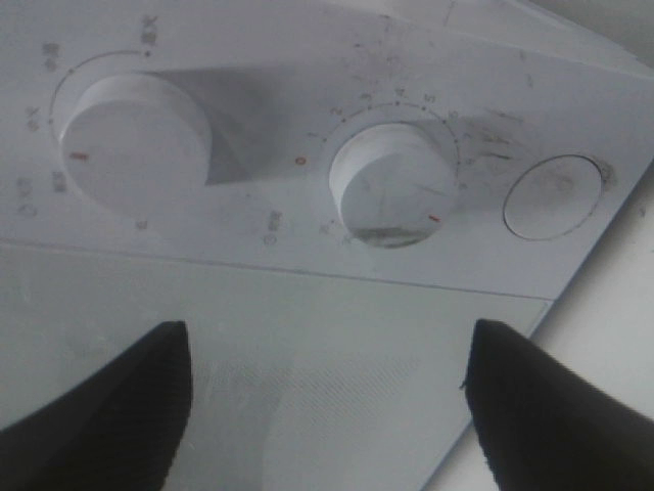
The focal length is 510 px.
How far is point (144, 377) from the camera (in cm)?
9.2
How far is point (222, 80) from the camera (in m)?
0.141
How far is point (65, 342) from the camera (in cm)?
19.0
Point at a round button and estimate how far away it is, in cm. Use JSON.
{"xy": [552, 196], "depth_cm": 18.1}
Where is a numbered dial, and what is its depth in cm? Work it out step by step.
Pixel: (393, 184)
Opposite edges: (353, 138), (428, 236)
Size in the image = sqrt((428 - 353)**2 + (236 - 138)**2) = 123 px
True size ~ 3.9 cm
Distance = focal length * true size / size in the image = 510 * 3.9 / 123 = 16.2 cm
